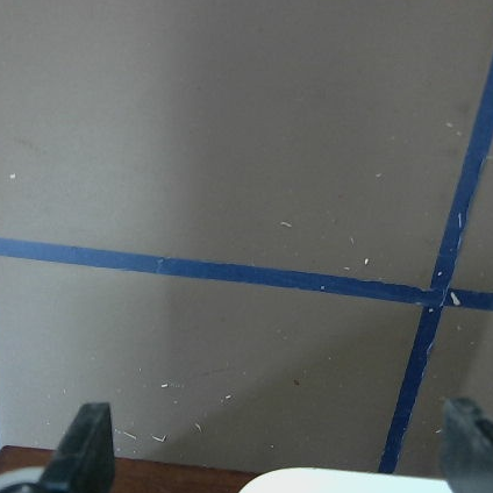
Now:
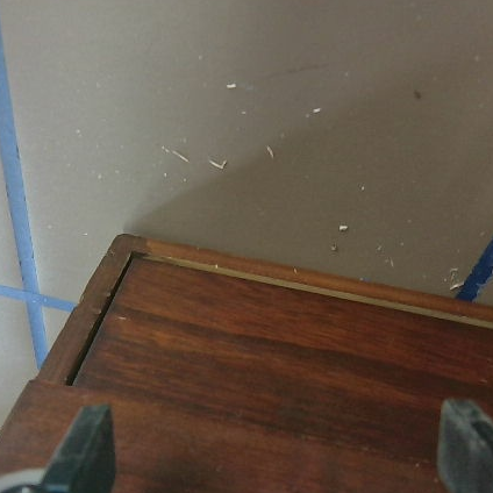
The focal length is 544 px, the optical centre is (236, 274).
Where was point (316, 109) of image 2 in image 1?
[228, 396]
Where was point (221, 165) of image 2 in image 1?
[162, 439]
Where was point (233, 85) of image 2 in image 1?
[165, 385]
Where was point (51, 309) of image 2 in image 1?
out of view
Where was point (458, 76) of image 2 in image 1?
[320, 369]
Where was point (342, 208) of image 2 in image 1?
[259, 462]
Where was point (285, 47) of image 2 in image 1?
[199, 359]
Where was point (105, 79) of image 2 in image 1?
[70, 387]
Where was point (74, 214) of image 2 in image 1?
hidden
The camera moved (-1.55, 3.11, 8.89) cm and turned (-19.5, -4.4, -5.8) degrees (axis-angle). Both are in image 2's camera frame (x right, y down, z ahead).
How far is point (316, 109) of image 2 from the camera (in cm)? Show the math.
In image 1: (228, 396)
Lens distortion: small
With the camera's turn undone = (228, 396) rotated by (19.5, 4.4, 5.8) degrees = (267, 210)
Disparity in y = 210 - 109 = 101 px
Pixels from centre = 210 - 274 = -64 px
Depth = (focal length * move down - pixels from centre * move ahead) / disparity = (544 * 3.11 - (-64) * 8.89) / 101 = (1691.84 - (-568.96)) / 101 = 2260.8 / 101 = 22.4 cm
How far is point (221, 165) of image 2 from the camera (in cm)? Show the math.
In image 1: (162, 439)
Lens distortion: small
With the camera's turn undone = (162, 439) rotated by (19.5, 4.4, 5.8) degrees = (200, 243)
Disparity in y = 243 - 165 = 78 px
Pixels from centre = 243 - 274 = -31 px
Depth = (focal length * move down - pixels from centre * move ahead) / disparity = (544 * 3.11 - (-31) * 8.89) / 78 = (1691.84 - (-275.59)) / 78 = 1967.43 / 78 = 25.2 cm
